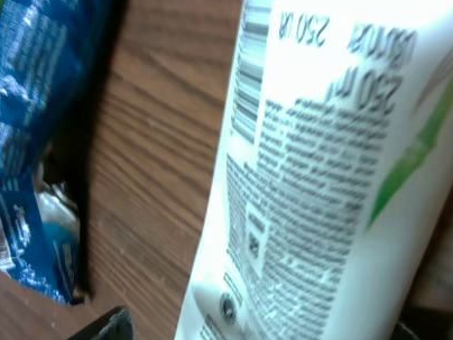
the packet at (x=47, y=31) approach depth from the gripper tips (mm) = 76
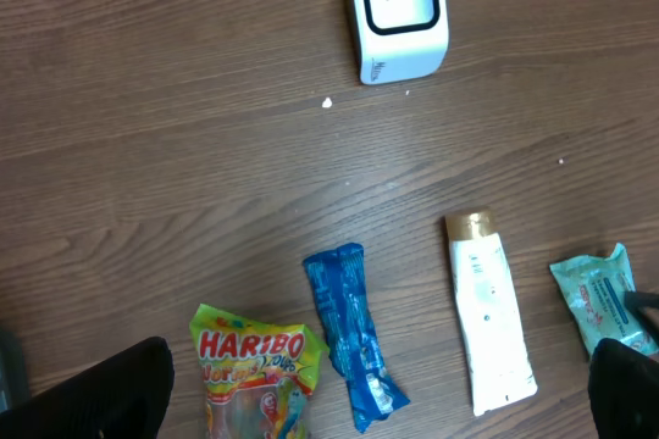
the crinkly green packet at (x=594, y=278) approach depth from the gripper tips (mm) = 285
